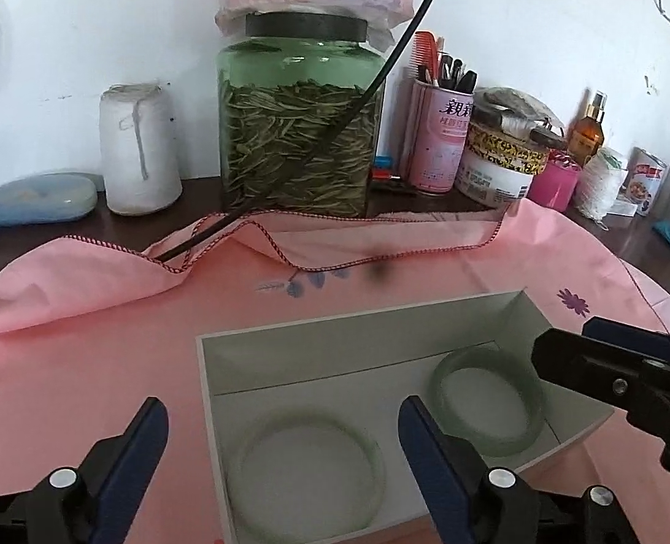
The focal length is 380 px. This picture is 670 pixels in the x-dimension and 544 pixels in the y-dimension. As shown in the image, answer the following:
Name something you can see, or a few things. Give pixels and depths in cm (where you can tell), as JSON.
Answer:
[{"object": "green glass jar", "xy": [299, 127]}, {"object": "white open box", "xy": [215, 372]}, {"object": "white cup", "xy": [140, 149], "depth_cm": 27.3}]

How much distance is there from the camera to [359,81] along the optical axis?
0.236 meters

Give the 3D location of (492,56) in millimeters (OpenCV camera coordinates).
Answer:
(199, -263, 377)

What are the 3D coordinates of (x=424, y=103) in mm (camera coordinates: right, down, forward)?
(95, -172, 352)

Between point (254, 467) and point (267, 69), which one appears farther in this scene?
point (267, 69)

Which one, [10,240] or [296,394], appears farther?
[10,240]

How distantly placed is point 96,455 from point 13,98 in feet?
1.263

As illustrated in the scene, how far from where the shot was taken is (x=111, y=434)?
147 millimetres

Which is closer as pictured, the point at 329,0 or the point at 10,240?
the point at 329,0

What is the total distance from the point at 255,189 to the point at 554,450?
9.57 inches

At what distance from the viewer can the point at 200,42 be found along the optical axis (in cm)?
29.1

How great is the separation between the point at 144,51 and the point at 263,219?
0.214 m

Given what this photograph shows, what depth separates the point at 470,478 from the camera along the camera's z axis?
2.88 inches

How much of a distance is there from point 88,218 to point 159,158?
95 millimetres

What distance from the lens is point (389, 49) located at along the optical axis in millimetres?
256

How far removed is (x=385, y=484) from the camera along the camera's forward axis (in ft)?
0.500

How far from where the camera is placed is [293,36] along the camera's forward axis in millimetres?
209

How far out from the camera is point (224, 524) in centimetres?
9.2
